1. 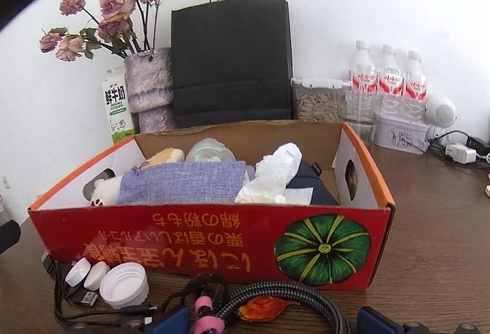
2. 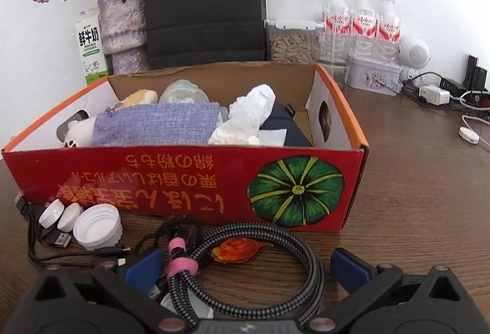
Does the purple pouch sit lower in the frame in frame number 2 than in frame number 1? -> no
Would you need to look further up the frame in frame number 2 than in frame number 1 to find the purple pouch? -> yes
